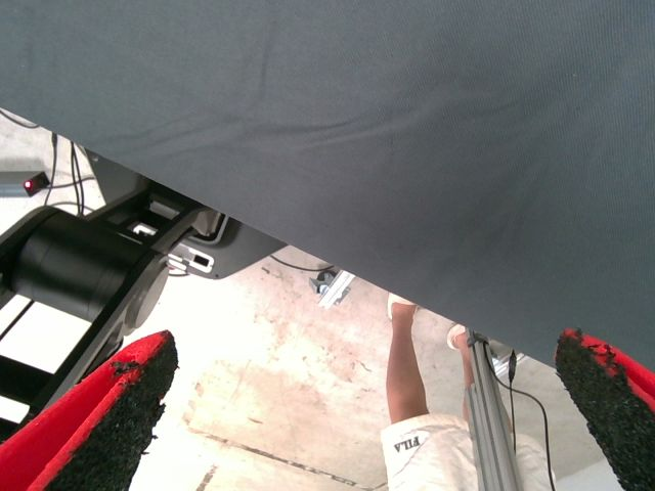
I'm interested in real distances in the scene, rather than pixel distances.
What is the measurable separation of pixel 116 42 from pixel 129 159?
0.067 meters

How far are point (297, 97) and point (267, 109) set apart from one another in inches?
0.72

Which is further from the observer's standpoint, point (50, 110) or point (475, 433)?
point (475, 433)

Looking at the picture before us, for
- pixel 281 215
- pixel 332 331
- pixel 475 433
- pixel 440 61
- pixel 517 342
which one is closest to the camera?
pixel 440 61

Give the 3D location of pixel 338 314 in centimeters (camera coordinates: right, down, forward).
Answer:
(1.8, 30.1, 158.3)

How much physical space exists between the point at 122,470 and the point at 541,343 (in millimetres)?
289

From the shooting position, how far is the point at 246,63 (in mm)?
202

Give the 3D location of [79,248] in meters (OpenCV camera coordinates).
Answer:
(-0.326, 0.011, 0.499)

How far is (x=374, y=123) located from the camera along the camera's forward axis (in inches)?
8.39

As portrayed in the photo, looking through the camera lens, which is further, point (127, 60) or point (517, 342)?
point (517, 342)

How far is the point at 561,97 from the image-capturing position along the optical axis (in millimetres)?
194

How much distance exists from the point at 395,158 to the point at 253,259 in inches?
33.81

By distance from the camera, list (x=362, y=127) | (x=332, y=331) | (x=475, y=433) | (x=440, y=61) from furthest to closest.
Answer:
1. (x=332, y=331)
2. (x=475, y=433)
3. (x=362, y=127)
4. (x=440, y=61)

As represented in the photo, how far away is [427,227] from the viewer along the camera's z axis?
245 mm

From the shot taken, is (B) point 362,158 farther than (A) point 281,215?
No

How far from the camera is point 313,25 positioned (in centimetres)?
18.9

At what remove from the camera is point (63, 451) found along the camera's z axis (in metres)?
0.061

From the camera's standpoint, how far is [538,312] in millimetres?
271

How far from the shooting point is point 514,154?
0.213m

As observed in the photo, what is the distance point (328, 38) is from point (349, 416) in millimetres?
2025

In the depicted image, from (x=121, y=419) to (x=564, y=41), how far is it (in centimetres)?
22.1

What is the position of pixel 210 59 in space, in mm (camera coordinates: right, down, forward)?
(-64, -94, 203)

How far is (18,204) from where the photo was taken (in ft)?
4.566
